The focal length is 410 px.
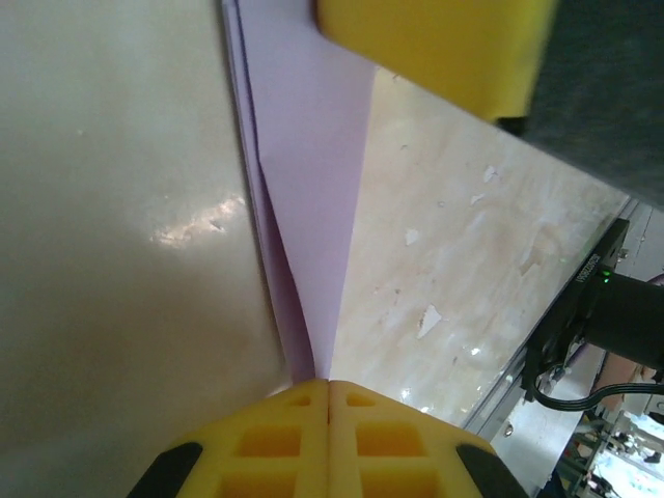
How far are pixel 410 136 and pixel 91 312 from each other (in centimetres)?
8.2

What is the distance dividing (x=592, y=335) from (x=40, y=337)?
0.367 metres

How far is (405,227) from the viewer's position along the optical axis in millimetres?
117

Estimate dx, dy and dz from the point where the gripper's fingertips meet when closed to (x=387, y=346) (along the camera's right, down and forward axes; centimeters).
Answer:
(1.9, -0.4, 3.8)

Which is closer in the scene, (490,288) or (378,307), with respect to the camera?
(378,307)

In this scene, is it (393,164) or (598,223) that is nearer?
(393,164)

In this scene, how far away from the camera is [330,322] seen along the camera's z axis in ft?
0.339

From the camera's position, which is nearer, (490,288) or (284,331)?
(284,331)

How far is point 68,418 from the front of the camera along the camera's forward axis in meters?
0.064

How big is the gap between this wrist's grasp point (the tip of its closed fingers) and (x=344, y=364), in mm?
24

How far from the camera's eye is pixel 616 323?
302 millimetres

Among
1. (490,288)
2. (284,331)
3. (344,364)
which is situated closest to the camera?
(284,331)

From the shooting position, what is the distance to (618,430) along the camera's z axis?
317.7 cm

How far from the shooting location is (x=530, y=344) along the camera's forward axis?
0.914 feet

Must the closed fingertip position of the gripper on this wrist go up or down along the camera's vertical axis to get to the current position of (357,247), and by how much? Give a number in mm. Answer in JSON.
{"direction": "up", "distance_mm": 36}

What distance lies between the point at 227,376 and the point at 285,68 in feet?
0.201

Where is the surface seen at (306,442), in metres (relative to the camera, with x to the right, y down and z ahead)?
(-0.003, 0.030, 0.065)

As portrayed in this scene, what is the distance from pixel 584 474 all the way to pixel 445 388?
3.467m

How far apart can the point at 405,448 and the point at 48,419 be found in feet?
0.192

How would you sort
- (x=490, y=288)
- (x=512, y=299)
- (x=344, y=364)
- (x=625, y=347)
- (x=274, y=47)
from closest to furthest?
(x=274, y=47) < (x=344, y=364) < (x=490, y=288) < (x=512, y=299) < (x=625, y=347)

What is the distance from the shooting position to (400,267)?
12.2 centimetres

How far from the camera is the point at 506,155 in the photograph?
0.151 m

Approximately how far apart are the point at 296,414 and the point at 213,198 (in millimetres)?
42

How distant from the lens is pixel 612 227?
1.199 ft

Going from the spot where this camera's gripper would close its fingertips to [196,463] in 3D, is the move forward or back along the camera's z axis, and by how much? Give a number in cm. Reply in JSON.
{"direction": "back", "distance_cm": 3.4}

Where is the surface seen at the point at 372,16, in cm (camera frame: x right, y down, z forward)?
(0.7, -3.6, 6.1)

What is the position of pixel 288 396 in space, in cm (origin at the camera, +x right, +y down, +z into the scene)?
(-0.7, 2.9, 8.2)
